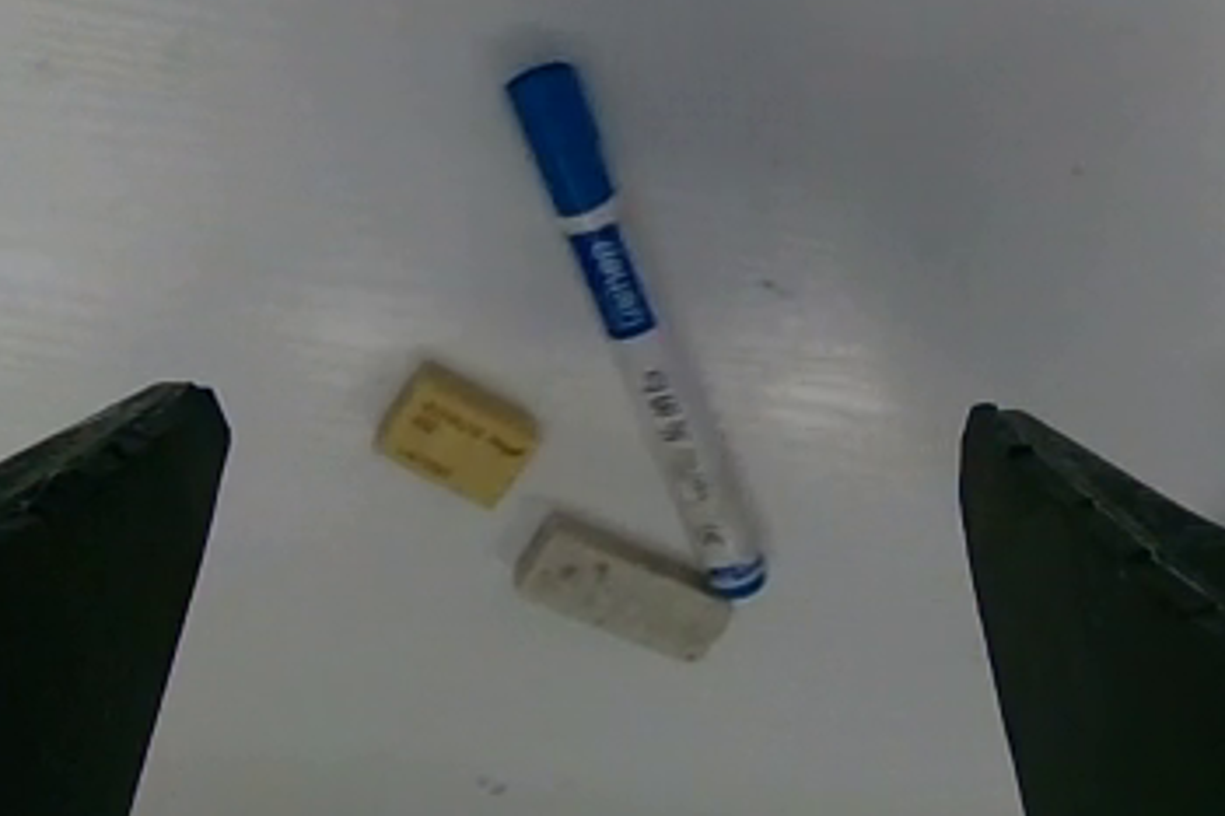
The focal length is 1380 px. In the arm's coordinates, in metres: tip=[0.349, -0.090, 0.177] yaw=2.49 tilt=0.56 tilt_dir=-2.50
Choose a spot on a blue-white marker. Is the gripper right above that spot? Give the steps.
Blue-white marker: pixel (638, 330)
Where the gripper would land: (488, 99)
Gap right in the image: about 0.032 m
Gap up in the image: about -0.052 m
Image right, in the arm's axes = (cos(yaw), sin(yaw)) = (cos(2.49), sin(2.49)) = (-0.795, 0.606)
Image up, in the arm's axes = (-sin(yaw), cos(yaw)) = (-0.606, -0.795)
Move = gap right * image right + gap up * image up = 0.032 * (-0.795, 0.606) + (-0.052) * (-0.606, -0.795) = (0.006, 0.061) m
Goal = tip + move = (0.349, -0.090) + (0.006, 0.061) = (0.355, -0.029) m
Distance to move = sqrt(0.006^2 + 0.061^2) = 0.061 m
Lined up (within 0.02 m)? 0.061 >= 0.02, so no
